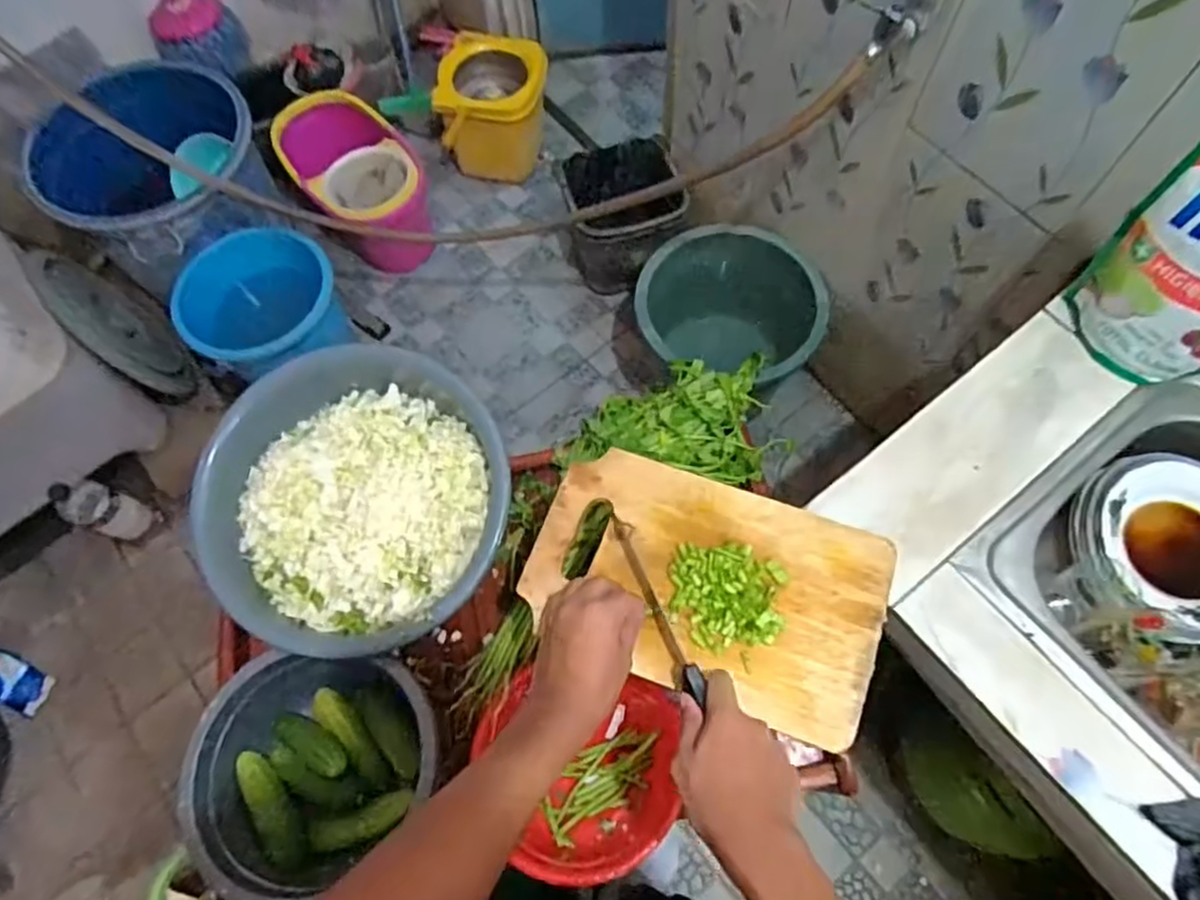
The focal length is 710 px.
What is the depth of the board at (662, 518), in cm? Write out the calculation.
Edge pixels: (537, 534), (876, 653)
Actual span ≈ 30.4 cm
Apparent span = √((876 − 537)² + (653 − 534)²) = 359 px
Distance from the camera = focal length × actual span / apparent span = 710 × 30.4 / 359 = 60.1 cm
